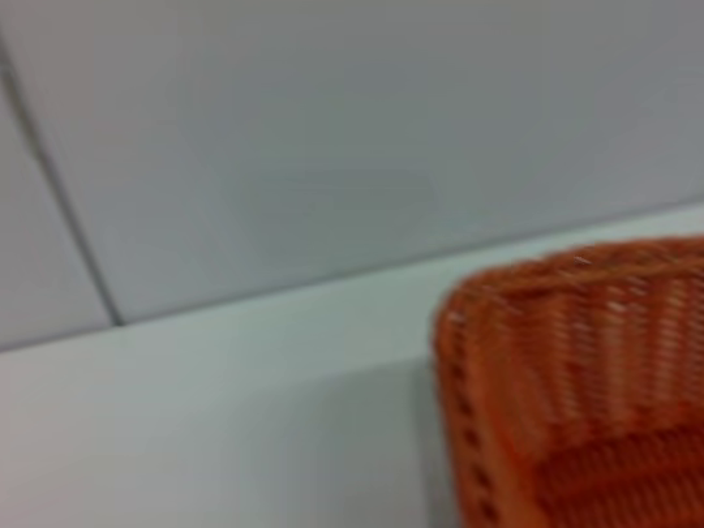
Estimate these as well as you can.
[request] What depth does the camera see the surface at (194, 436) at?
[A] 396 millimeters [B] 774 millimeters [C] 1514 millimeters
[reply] A
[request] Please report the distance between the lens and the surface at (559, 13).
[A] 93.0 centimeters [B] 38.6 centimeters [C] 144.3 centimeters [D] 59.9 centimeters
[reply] B
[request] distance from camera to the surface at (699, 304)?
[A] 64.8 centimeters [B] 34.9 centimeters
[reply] B
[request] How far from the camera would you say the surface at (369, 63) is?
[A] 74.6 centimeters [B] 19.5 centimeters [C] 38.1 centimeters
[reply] C
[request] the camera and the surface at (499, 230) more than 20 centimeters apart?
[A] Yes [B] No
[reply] A
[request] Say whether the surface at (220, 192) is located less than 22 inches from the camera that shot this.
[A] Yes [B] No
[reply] A
